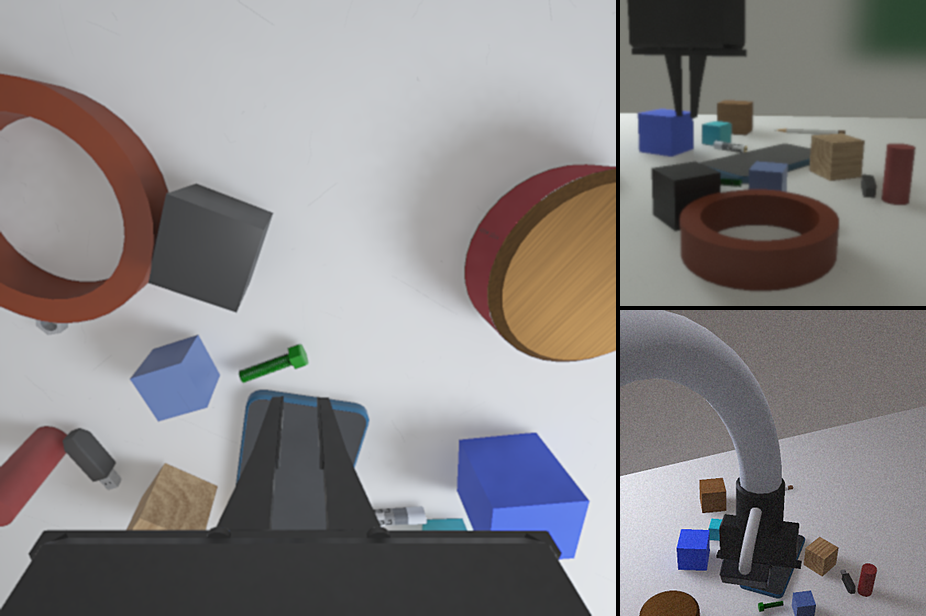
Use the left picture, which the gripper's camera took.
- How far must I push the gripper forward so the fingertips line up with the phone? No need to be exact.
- roughly 6 centimeters
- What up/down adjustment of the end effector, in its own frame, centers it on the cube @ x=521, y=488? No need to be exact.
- 8 centimeters down
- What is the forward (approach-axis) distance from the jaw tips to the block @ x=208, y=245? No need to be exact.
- roughly 3 centimeters
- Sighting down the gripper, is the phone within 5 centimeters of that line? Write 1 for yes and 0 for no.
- 0
